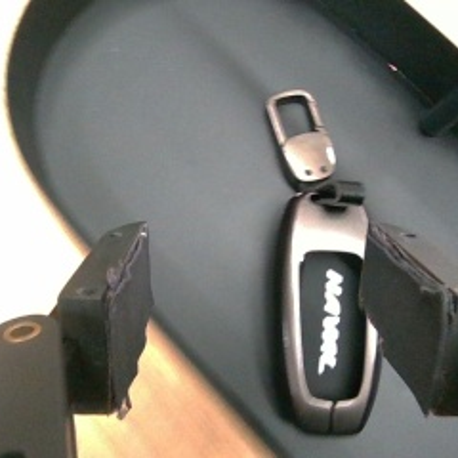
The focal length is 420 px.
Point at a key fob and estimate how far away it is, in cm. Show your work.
Position in the image: (333, 355)
Endpoints: (317, 198), (339, 431)
Size in pixels = sqrt((339 - 317)^2 + (431 - 198)^2) = 234 px
Actual size: about 8.5 cm
Distance = focal length * actual size / size in pixels = 420 * 8.5 / 234 = 15.3 cm
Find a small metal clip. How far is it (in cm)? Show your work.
Position in the image: (306, 147)
Endpoints: (285, 91), (319, 180)
Size in pixels = sqrt((319 - 285)^2 + (180 - 91)^2) = 95 px
Actual size: about 4.1 cm
Distance = focal length * actual size / size in pixels = 420 * 4.1 / 95 = 18.1 cm
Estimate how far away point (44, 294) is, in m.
0.159
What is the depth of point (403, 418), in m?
0.154
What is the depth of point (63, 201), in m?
0.166
